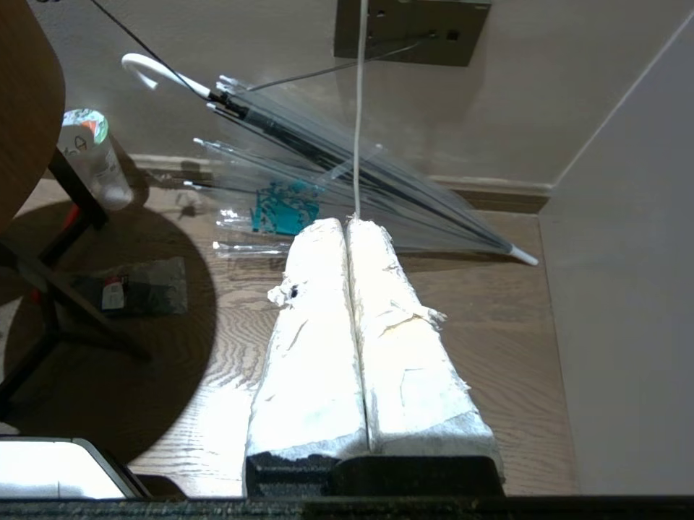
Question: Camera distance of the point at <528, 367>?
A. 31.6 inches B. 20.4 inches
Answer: A

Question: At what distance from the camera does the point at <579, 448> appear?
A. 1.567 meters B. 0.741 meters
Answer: B

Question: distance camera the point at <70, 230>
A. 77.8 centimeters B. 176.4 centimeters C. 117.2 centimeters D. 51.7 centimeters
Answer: A

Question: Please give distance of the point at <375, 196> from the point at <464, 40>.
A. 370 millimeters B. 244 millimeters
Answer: B

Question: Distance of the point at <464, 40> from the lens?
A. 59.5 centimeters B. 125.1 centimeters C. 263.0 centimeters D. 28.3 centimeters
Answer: A

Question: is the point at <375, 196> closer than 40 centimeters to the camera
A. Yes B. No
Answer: B

